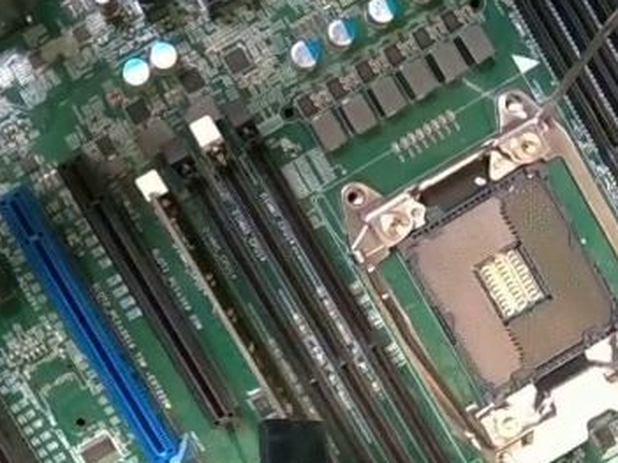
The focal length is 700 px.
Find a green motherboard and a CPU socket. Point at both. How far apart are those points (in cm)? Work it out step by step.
Green motherboard: at (259, 71), depth ≈ 21.1 cm
CPU socket: at (506, 282), depth ≈ 21.3 cm
Gap across the image ≈ 10.0 cm
Depth gap = 21.3 - 21.1 = 0.2 cm
Total distance = √(gap across the image² + depth gap²) = √(10.0² + 0.2²) = 10.0 cm
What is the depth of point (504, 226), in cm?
21.1
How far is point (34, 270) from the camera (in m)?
0.201
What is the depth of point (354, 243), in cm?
21.1
